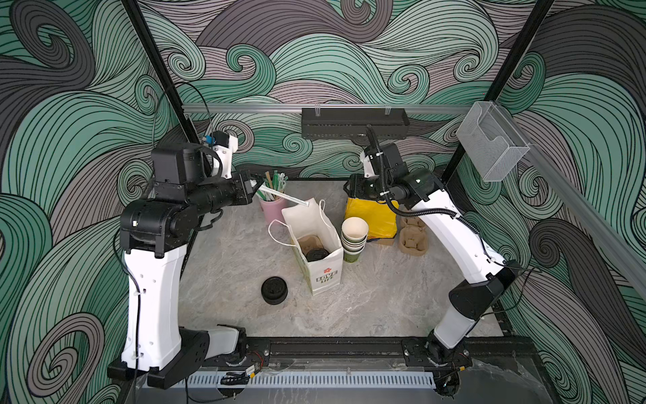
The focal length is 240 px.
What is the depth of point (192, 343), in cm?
41.2
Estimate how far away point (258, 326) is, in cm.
80.4
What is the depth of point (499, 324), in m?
0.809
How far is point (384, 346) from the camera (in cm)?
77.3
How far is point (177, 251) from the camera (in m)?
0.358
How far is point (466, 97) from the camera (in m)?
0.955
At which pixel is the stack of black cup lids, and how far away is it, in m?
(274, 290), 0.834 m
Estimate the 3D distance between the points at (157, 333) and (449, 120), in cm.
115.8
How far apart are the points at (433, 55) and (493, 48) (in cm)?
18.7
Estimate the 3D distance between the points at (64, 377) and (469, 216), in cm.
138.8
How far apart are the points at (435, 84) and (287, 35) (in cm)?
56.2
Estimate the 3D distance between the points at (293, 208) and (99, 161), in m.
0.529
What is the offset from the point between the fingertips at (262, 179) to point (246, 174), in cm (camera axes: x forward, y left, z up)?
-9.8, 0.8, 0.1
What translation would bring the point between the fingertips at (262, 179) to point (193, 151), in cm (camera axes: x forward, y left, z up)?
-18.9, 6.4, 2.9
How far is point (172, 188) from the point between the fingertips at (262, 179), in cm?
22.1
